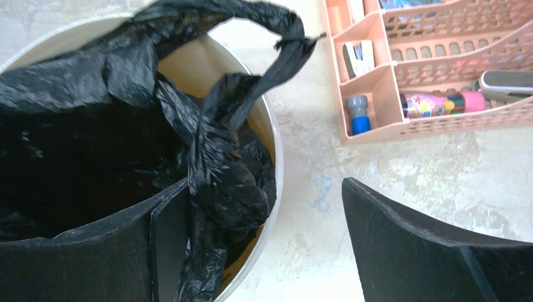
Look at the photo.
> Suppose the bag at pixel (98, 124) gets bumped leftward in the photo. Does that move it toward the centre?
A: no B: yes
A
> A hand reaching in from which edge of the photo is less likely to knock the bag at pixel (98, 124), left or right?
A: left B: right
B
